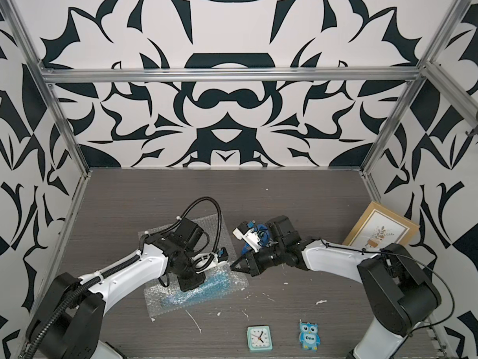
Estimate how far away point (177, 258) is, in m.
0.625
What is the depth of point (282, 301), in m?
0.899
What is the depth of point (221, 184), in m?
1.239
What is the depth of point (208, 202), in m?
0.756
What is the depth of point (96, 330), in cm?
44.7
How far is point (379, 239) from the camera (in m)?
0.919
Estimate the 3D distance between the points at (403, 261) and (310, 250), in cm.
18.8
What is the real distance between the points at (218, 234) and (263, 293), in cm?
27.0
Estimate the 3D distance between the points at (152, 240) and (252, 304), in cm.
41.7
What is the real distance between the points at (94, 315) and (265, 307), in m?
0.577
